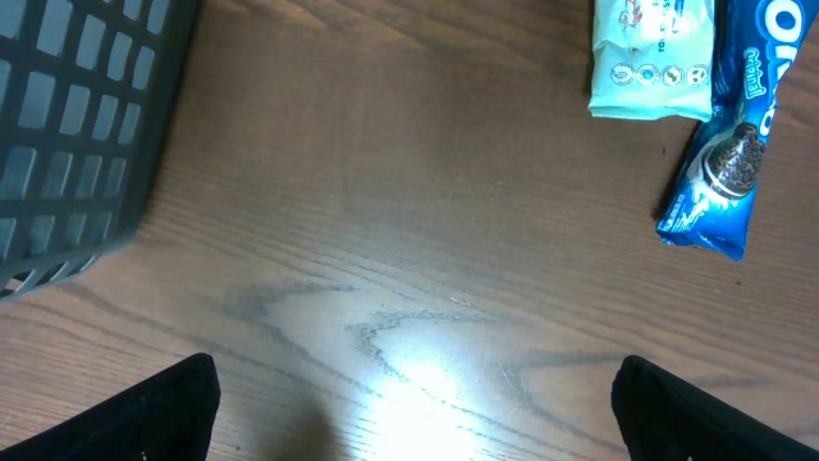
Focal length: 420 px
the blue Oreo pack located at (765, 24) left-right offset = 0.210 m right
Euclidean distance to the packet located at (653, 49) from fingertips = 0.268 m
the blue Oreo pack located at (765, 24) vertical misalignment, end effector frame = 0.075 m up
